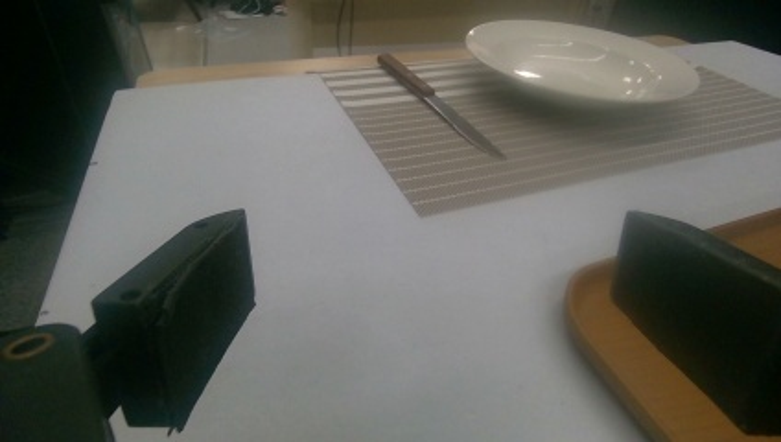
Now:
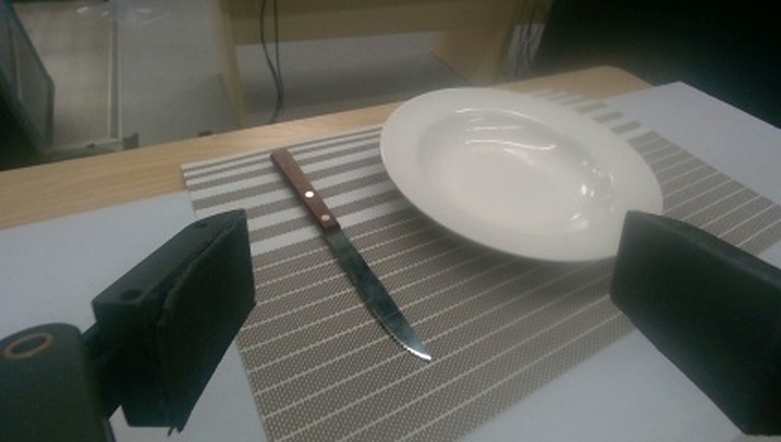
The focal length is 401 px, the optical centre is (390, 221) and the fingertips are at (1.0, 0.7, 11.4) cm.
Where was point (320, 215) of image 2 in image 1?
[420, 85]
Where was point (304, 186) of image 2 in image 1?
[406, 71]
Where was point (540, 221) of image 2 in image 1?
[594, 95]
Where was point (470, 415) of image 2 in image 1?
[537, 185]
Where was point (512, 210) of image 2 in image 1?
[571, 90]
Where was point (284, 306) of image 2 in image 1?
[395, 128]
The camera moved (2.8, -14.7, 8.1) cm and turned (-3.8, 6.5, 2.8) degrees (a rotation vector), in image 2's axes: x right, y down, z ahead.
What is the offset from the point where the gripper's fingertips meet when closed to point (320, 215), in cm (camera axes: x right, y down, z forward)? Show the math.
Same point in image 1: (420, 85)
Lens distortion: small
Corrected for the turn = (420, 85) rotated by (3.8, -6.5, -2.8) degrees = (367, 55)
Shift in y = 55 - 215 = -160 px
Pixels from centre = 55 - 221 = -166 px
Depth = (focal length × move down - pixels from centre × move ahead) / shift = (401 × (-14.7) - (-166) × 8.1) / (-160) = (-5894.7 - (-1344.6)) / (-160) = -4550.1 / (-160) = 28.4 cm
Right of the camera = (x - centre x) × depth / focal length = (320 - 390) × 28.4 / 401 = -5.0 cm
Down from the camera = (y - centre y) × depth / focal length = (215 - 221) × 28.4 / 401 = -0.4 cm
From the fingertips = (right, down, depth) - fingertips = (-5.0, -0.4, 28.4) - (1.0, 0.7, 11.4) = (-6.0, -1.1, 17.0) cm
Would the fingertips close on that exact spot? no
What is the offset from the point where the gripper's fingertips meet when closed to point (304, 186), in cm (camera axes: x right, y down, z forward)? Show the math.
Same point in image 1: (406, 71)
Lens distortion: small
Corrected for the turn = (406, 71) rotated by (3.8, -6.5, -2.8) degrees = (352, 40)
Shift in y = 40 - 186 = -146 px
Pixels from centre = 40 - 221 = -181 px
Depth = (focal length × move down - pixels from centre × move ahead) / shift = (401 × (-14.7) - (-181) × 8.1) / (-146) = (-5894.7 - (-1466.1)) / (-146) = -4428.6 / (-146) = 30.3 cm
Right of the camera = (x - centre x) × depth / focal length = (304 - 390) × 30.3 / 401 = -6.5 cm
Down from the camera = (y - centre y) × depth / focal length = (186 - 221) × 30.3 / 401 = -2.6 cm
From the fingertips = (right, down, depth) - fingertips = (-6.5, -2.6, 30.3) - (1.0, 0.7, 11.4) = (-7.5, -3.3, 18.9) cm
Would the fingertips close on that exact spot? no
